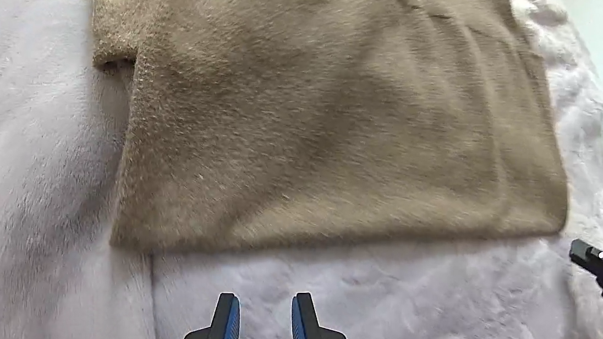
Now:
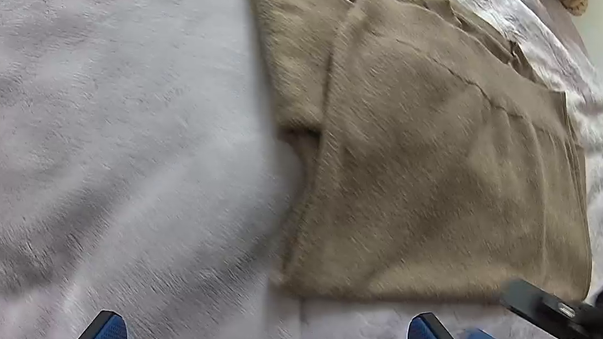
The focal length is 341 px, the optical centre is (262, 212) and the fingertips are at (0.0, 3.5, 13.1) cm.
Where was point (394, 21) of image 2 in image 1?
out of view
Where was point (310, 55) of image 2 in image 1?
out of view
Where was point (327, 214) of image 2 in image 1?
[152, 150]
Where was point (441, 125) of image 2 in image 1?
[321, 27]
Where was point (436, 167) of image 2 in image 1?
[318, 76]
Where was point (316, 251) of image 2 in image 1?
[140, 196]
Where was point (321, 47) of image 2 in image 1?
out of view
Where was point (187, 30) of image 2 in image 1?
out of view
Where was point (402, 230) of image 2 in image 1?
[276, 158]
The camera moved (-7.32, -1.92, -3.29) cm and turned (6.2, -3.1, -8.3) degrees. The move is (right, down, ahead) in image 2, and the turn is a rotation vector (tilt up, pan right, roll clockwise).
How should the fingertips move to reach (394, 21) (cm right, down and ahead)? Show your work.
Same point in image 1: out of view, so can't triangulate
Estimated depth ≈ 23.5 cm
Right of the camera ≈ 11.0 cm
Down from the camera ≈ -15.9 cm
Offset = (right, down, depth) - fingertips = (11.0, -15.9, 23.5) - (0.0, 3.5, 13.1) = (11.0, -19.4, 10.4) cm
Between the fingers? no
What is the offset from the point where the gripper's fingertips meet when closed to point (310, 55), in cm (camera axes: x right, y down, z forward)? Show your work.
Same point in image 1: out of view, so can't triangulate
Estimated depth ≈ 20.1 cm
Right of the camera ≈ 3.1 cm
Down from the camera ≈ -10.1 cm
Offset = (right, down, depth) - fingertips = (3.1, -10.1, 20.1) - (0.0, 3.5, 13.1) = (3.1, -13.6, 7.0) cm
Between the fingers? no
